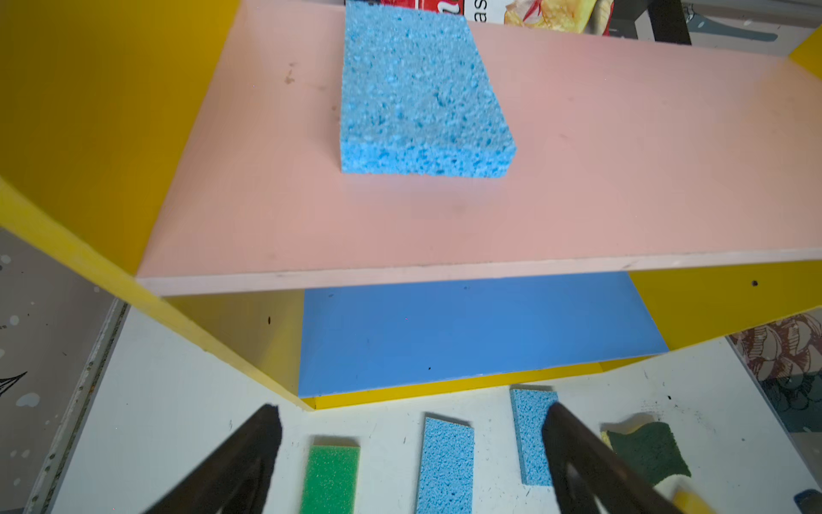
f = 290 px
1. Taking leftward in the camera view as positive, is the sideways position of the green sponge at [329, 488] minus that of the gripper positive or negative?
positive
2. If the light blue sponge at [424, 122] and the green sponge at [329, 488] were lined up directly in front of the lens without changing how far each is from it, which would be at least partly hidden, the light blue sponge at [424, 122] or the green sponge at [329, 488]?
the green sponge
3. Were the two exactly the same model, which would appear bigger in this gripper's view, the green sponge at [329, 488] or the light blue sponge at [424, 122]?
the light blue sponge
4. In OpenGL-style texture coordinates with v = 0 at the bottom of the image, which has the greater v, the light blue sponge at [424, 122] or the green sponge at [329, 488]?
the light blue sponge
